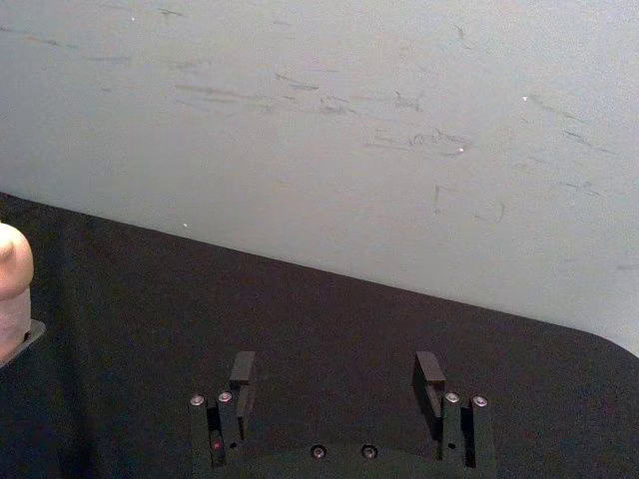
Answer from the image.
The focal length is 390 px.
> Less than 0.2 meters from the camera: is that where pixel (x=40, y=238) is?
nope
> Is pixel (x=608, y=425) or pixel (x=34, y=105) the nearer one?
I'd say pixel (x=608, y=425).
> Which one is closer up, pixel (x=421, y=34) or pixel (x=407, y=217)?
It looks like pixel (x=421, y=34) is nearer.
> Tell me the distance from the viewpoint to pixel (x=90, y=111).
0.395 meters, roughly.
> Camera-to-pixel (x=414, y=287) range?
0.422 meters from the camera.
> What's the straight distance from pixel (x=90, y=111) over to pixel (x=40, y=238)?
~0.136 meters
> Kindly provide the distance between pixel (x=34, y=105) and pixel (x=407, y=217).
Somewhere around 0.400 meters.
